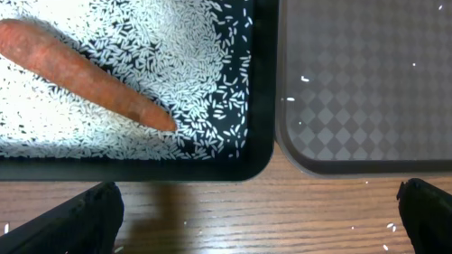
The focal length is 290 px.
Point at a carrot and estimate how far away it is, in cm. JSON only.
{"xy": [26, 44], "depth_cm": 18.1}
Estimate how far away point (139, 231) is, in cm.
21.4
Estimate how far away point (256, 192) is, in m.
0.242
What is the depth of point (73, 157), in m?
0.204
